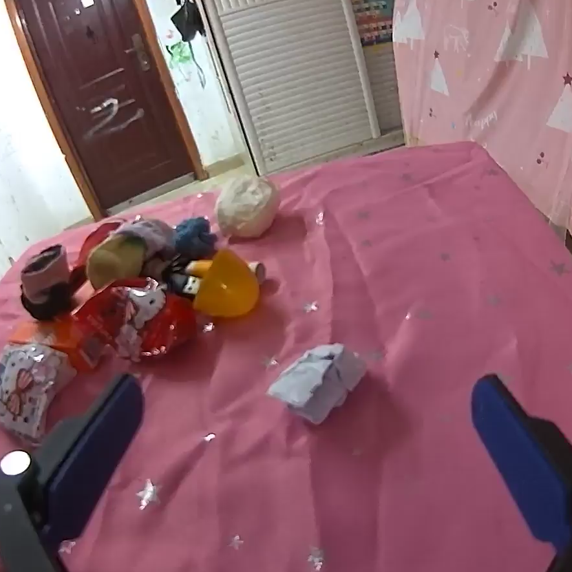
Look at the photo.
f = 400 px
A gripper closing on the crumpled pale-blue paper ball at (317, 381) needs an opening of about 34 mm.
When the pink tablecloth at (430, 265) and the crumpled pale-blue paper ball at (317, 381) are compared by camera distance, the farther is the pink tablecloth.
